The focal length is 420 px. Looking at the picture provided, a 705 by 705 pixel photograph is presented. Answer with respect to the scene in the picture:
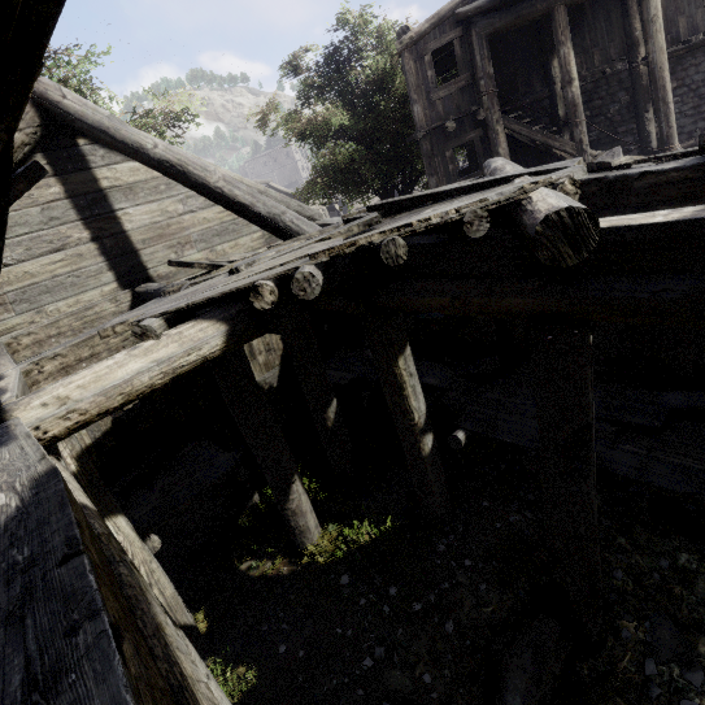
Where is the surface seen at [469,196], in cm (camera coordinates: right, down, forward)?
(124, -165, 427)

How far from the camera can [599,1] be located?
12453mm

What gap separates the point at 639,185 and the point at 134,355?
577 cm

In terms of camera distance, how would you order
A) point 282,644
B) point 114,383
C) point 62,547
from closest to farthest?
point 62,547 < point 114,383 < point 282,644

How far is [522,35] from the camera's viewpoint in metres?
13.2

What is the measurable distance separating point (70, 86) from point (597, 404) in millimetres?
13343

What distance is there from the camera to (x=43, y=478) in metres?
1.93

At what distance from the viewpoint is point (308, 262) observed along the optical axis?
3.54m

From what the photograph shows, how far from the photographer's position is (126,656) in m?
1.06

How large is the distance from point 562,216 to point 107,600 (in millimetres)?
3099

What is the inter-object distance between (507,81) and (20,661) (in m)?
17.5

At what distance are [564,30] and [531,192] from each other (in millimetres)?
11994

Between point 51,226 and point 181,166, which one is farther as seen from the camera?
point 51,226

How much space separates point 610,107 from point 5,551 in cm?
1796

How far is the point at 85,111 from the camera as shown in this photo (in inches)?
238

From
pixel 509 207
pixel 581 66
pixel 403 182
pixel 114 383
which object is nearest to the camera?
pixel 114 383

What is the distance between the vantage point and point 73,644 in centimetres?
106

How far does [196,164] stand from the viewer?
20.1 feet

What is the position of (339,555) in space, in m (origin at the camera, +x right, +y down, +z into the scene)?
(-0.20, 3.38, 7.09)

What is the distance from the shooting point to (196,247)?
8107 mm

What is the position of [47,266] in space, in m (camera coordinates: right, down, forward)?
(-4.80, -1.37, 6.72)

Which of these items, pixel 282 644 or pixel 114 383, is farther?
pixel 282 644

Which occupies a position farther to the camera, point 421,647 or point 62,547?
point 421,647
